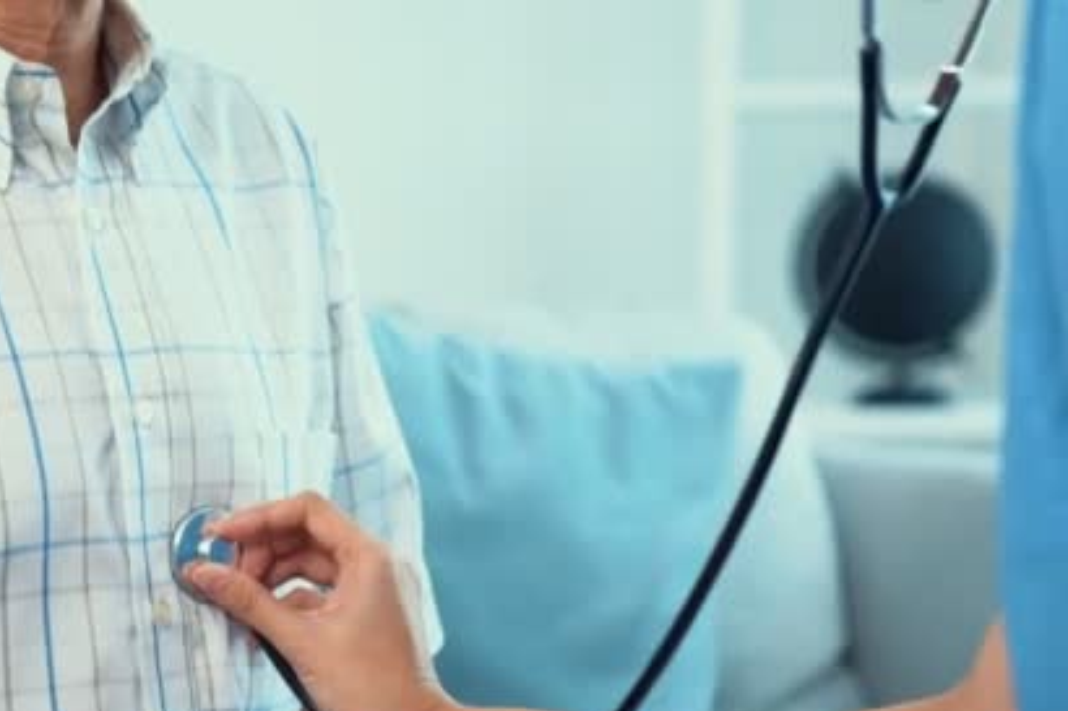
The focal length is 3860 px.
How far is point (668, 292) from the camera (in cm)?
412.1
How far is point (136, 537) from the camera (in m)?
2.030
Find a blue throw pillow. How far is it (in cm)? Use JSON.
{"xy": [558, 537], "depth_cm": 282.9}
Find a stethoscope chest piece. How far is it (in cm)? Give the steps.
Location: (199, 545)
Edges: (183, 592), (209, 509)
Apparent span = √((209 − 183)² + (592 − 509)²) = 87 px
True span ≈ 4.6 cm
Distance = focal length × true span ÷ apparent span = 3860 × 4.6 ÷ 87 = 204.1 cm
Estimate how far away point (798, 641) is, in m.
3.017
